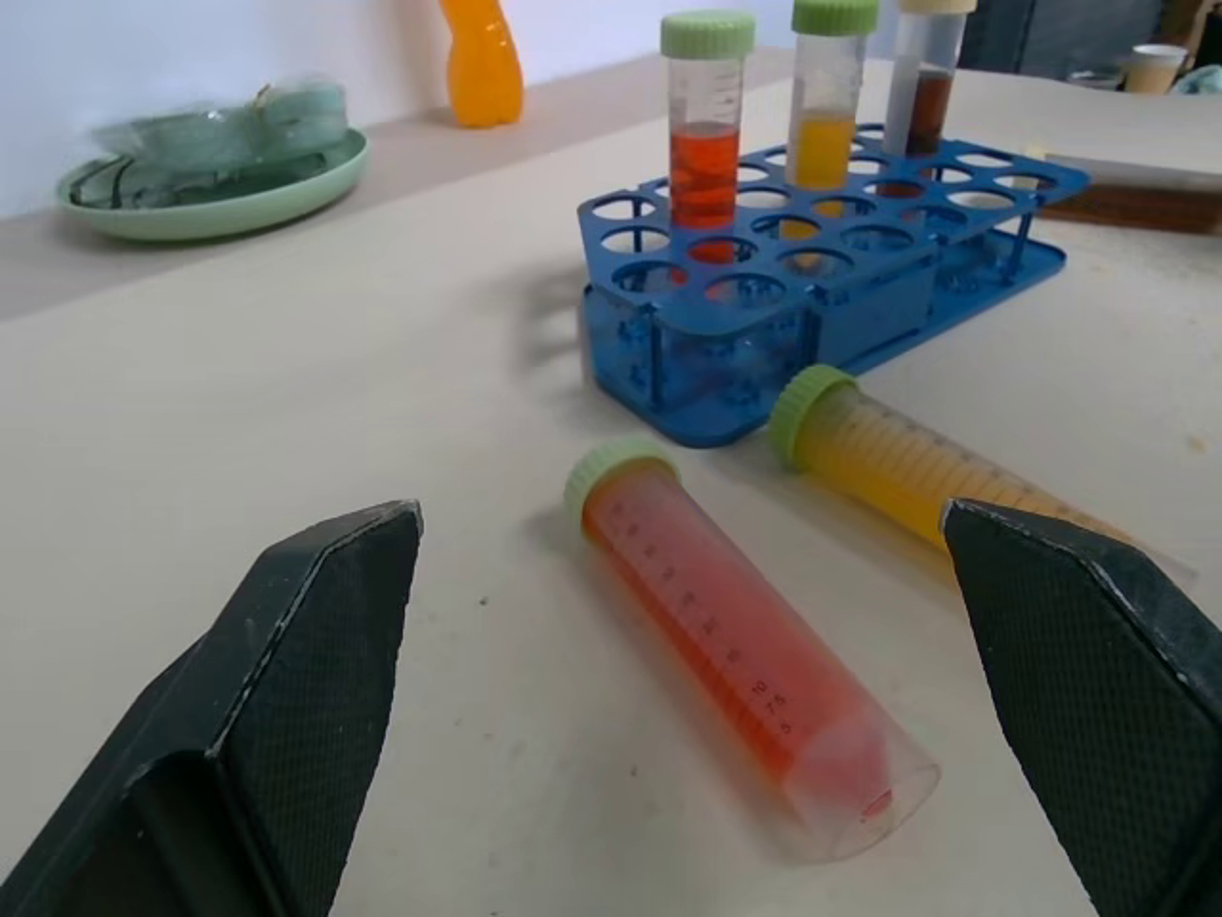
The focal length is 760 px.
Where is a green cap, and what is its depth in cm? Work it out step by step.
Location: (707, 33)
Opposite edges: (661, 35), (753, 35)
Span in pixels = 753 - 661 = 92 px
Actual span: about 3.3 cm
Depth = focal length * actual span / span in pixels = 760 * 3.3 / 92 = 27.3 cm
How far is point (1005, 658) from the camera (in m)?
0.087
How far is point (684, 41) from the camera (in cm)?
26.5
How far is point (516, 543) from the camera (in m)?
0.222
